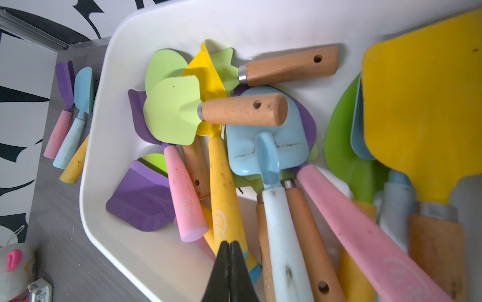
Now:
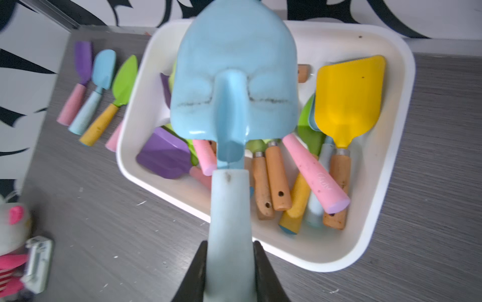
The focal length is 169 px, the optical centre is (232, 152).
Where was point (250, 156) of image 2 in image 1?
[255, 200]
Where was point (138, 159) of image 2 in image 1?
[109, 207]
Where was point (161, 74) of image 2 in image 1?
[131, 90]
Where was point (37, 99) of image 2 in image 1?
[34, 130]
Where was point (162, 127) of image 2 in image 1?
[139, 159]
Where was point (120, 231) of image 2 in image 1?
[109, 284]
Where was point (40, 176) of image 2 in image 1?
[40, 211]
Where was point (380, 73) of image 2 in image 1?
out of view
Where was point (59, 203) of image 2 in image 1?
[56, 243]
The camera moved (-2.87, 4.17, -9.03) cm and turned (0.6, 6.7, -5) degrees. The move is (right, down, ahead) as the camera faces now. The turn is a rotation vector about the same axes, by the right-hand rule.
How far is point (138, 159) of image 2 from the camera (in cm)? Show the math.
In image 1: (109, 207)
Lens distortion: small
Corrected for the turn = (109, 207) rotated by (-0.6, -6.7, 5) degrees = (70, 202)
Shift in x = 70 - 138 = -68 px
Pixels from centre = 70 - 232 = -162 px
Depth = (focal length × move right - pixels from centre × move ahead) / shift = (169 × (-2.87) - (-162) × (-9.03)) / (-68) = (-485.03 - 1462.86) / (-68) = -1947.89 / (-68) = 28.6 cm
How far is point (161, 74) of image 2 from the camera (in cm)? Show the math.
In image 1: (131, 90)
Lens distortion: small, but non-square pixels can throw off triangulation
Depth ≈ 29.6 cm
